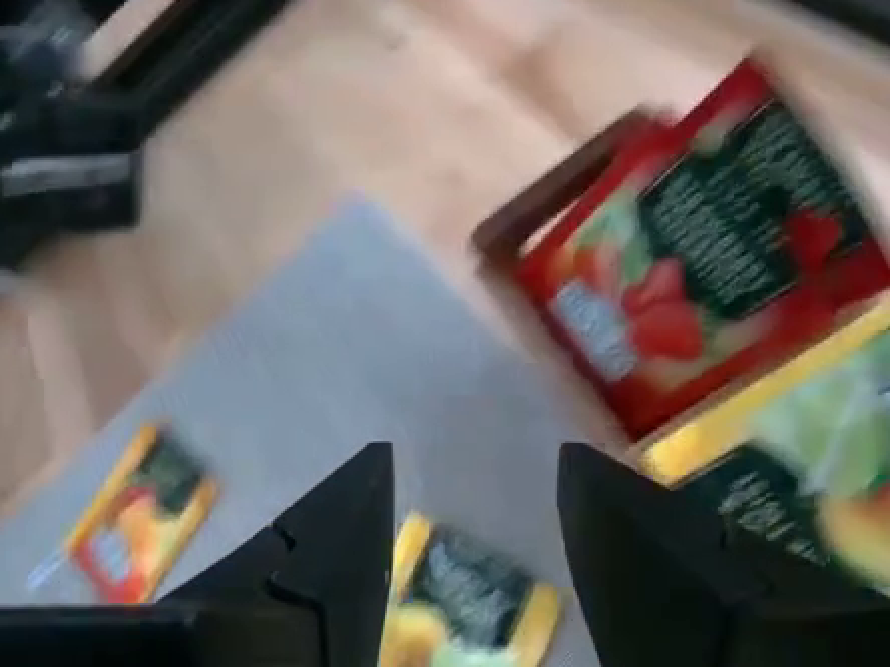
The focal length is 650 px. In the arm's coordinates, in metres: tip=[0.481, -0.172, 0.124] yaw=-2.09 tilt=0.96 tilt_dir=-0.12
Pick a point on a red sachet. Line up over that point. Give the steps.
Red sachet: at (684, 247)
Where the gripper would land: (648, 575)
Error right in the picture ≈ 0.034 m
Error up in the picture ≈ 0.071 m
Picture right, in the arm's axes = (cos(yaw), sin(yaw)) = (cos(-2.09), sin(-2.09)) = (-0.496, -0.868)
Picture up, in the arm's axes = (-sin(yaw), cos(yaw)) = (0.868, -0.496)
Move = error right × picture right + error up × picture up = 0.034 × (-0.496, -0.868) + 0.071 × (0.868, -0.496) = (0.045, -0.065) m
New position = tip + move = (0.481, -0.172) + (0.045, -0.065) = (0.526, -0.237) m
Distance to move = √(0.045² + (-0.065)²) = 0.079 m
Lined up before moving (within 0.02 m)? 0.079 ≥ 0.02, so no
